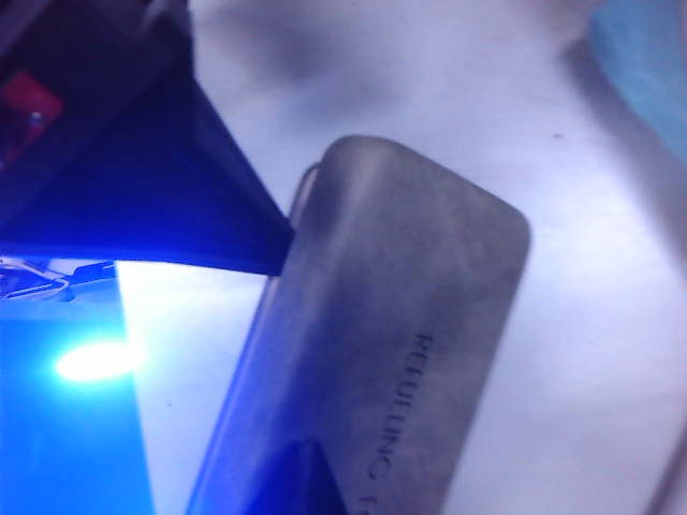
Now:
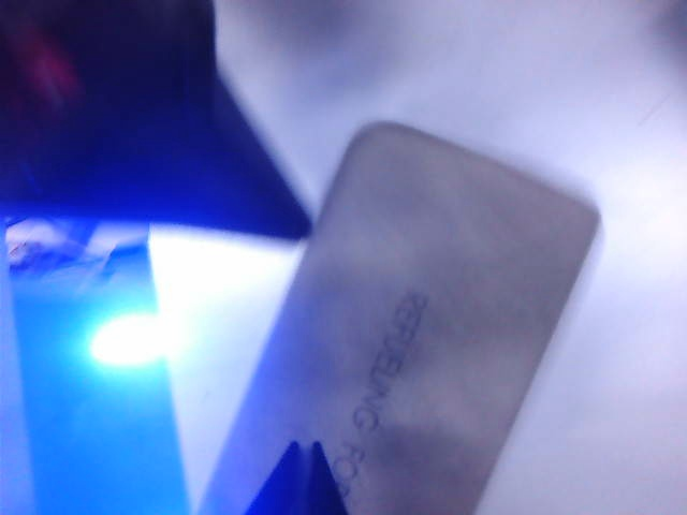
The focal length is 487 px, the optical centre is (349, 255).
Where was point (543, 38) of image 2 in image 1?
[471, 76]
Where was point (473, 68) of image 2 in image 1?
[412, 101]
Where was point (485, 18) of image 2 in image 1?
[422, 59]
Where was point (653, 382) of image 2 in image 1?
[567, 375]
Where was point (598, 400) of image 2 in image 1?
[522, 392]
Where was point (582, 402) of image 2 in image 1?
[508, 394]
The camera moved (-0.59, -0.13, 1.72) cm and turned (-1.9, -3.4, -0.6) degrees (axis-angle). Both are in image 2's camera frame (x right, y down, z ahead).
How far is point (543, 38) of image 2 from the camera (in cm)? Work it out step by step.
Same point in image 1: (471, 76)
Lens distortion: small
Corrected for the turn = (471, 76) rotated by (1.9, 3.4, 0.6) degrees = (506, 56)
Disparity in x = 506 − 543 = -37 px
Pixels from centre = 506 − 349 = 157 px
Depth = (focal length × move right − pixels from centre × move ahead) / disparity = (487 × (-0.59) − 157 × 1.72) / (-37) = (-287.33 − 270.04) / (-37) = -557.37 / (-37) = 15.1 cm
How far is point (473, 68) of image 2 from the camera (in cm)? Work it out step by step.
Same point in image 1: (412, 101)
Lens distortion: small
Corrected for the turn = (412, 101) rotated by (1.9, 3.4, 0.6) degrees = (444, 82)
Disparity in x = 444 − 473 = -29 px
Pixels from centre = 444 − 349 = 95 px
Depth = (focal length × move right − pixels from centre × move ahead) / disparity = (487 × (-0.59) − 95 × 1.72) / (-29) = (-287.33 − 163.4) / (-29) = -450.73 / (-29) = 15.5 cm
